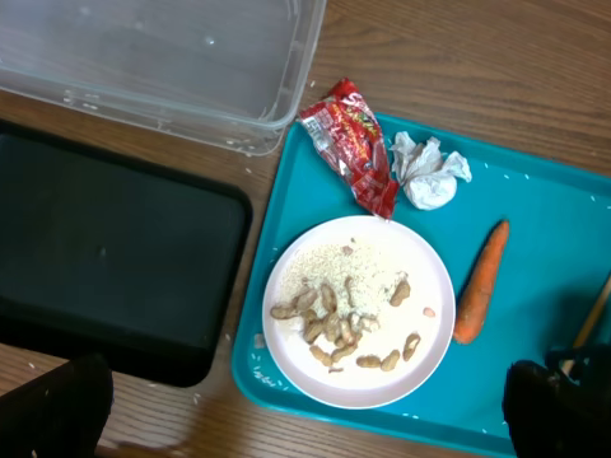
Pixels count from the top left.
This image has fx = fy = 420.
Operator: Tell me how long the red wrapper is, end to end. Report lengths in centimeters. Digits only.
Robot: 11.9
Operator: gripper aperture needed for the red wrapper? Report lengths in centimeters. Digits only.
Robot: 5.5
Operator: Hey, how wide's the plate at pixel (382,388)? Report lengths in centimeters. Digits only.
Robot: 18.5
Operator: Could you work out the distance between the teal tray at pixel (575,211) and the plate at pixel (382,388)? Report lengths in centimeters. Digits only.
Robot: 27.3
